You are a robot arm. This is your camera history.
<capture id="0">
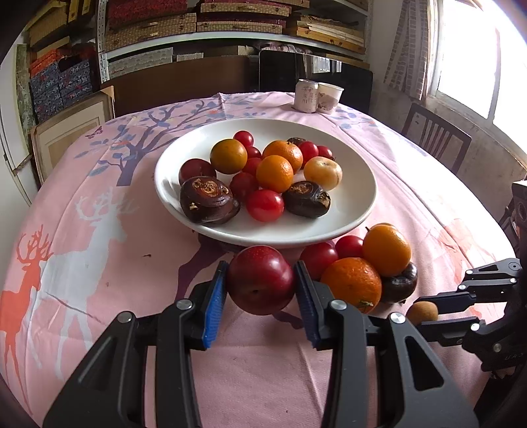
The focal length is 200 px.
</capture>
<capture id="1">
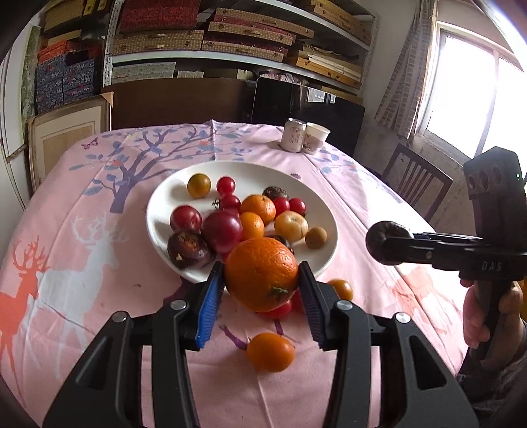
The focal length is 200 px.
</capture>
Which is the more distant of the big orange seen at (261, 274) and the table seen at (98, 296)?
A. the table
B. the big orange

A

